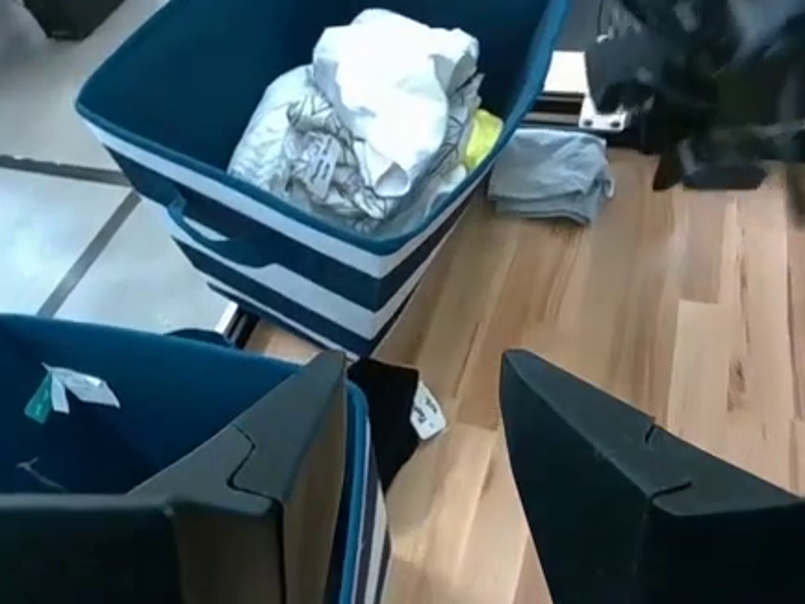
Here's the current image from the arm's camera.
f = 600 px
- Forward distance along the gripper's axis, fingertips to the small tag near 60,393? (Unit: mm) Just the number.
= 259
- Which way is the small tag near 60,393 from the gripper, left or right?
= left
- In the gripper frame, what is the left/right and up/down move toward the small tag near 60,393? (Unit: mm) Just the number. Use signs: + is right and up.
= -227, -160
